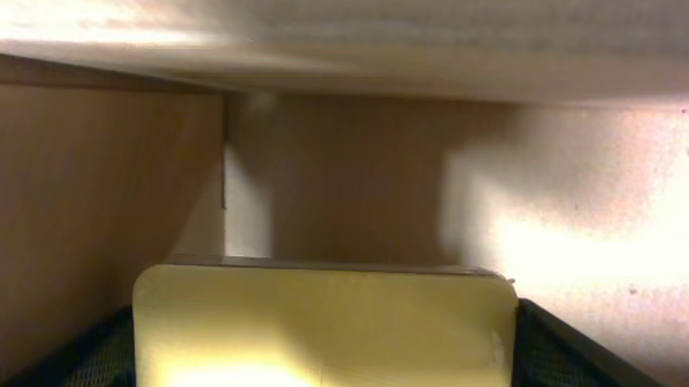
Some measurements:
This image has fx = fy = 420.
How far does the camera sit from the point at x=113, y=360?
7.4 centimetres

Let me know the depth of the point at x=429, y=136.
14.0 centimetres

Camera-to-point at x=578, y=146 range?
13.5 centimetres

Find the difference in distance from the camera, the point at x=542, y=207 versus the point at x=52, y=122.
7.4 centimetres

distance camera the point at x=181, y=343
8.0 centimetres

